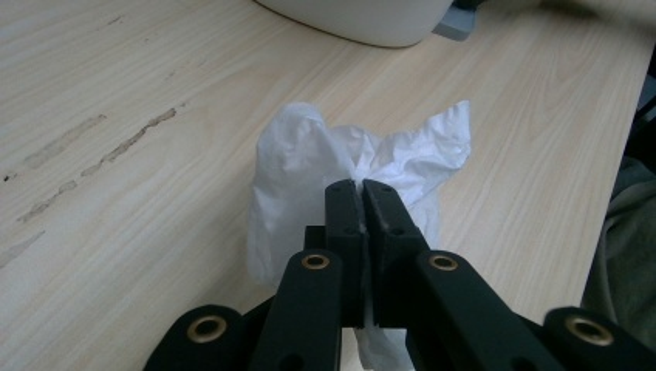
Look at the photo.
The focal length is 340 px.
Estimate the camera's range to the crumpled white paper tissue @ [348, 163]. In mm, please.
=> 123 millimeters
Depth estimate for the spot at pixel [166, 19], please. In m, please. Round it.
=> 0.23 meters
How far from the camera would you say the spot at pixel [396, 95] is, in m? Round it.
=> 0.24 meters
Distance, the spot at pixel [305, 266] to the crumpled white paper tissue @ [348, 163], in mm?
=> 60 millimeters
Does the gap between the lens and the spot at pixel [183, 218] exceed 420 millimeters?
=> No
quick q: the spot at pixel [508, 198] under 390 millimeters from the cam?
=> Yes
